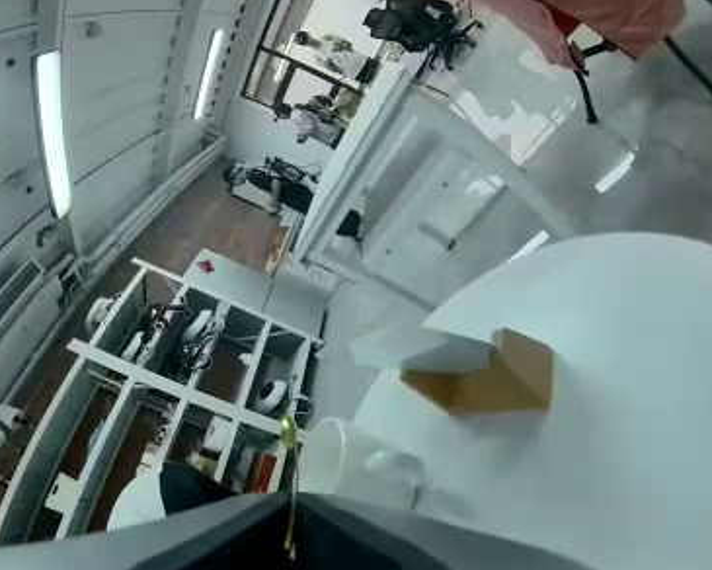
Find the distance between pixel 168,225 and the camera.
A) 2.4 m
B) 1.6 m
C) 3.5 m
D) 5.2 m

C) 3.5 m

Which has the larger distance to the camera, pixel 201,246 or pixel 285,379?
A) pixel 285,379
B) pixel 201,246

B) pixel 201,246

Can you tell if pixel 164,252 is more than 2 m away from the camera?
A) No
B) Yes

B) Yes

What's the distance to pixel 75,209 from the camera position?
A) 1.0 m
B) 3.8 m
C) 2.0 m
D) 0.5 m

C) 2.0 m

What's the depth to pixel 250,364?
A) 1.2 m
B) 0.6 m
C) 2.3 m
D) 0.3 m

C) 2.3 m

